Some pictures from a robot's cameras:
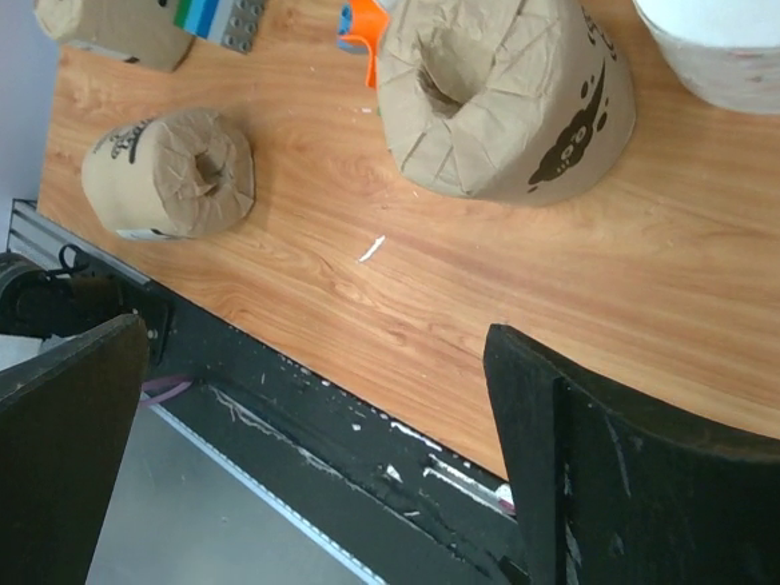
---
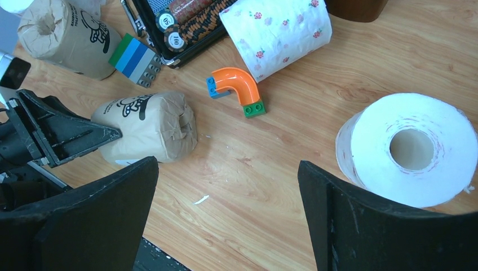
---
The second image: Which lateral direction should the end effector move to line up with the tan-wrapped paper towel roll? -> left
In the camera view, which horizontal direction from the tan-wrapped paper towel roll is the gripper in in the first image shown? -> right
